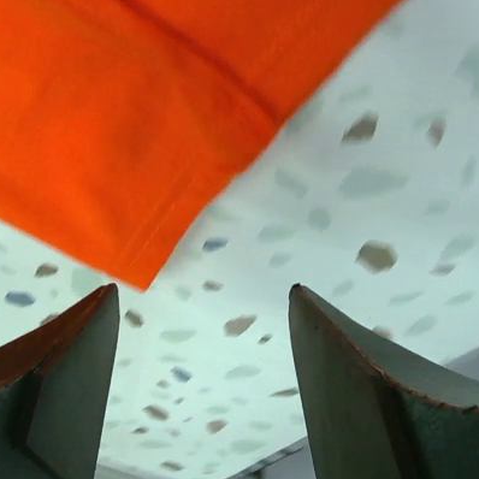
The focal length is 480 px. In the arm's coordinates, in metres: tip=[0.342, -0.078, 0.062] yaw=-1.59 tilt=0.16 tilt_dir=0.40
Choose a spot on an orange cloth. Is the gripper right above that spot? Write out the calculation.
Orange cloth: pixel (81, 88)
Spot straight below the gripper: (212, 194)
Gap right in the picture ~ -0.046 m
Gap up in the picture ~ 0.042 m
Picture right, in the arm's axes = (cos(yaw), sin(yaw)) = (cos(-1.59), sin(-1.59)) = (-0.019, -1.000)
Picture up, in the arm's axes = (-sin(yaw), cos(yaw)) = (1.000, -0.019)
Move = gap right * picture right + gap up * picture up = -0.046 * (-0.019, -1.000) + 0.042 * (1.000, -0.019) = (0.043, 0.045) m
Goal = tip + move = (0.342, -0.078) + (0.043, 0.045) = (0.385, -0.033) m
Length of the move = sqrt(0.043**2 + 0.045**2) = 0.062 m
Lined up (within 0.02 m)? 0.062 >= 0.02, so no
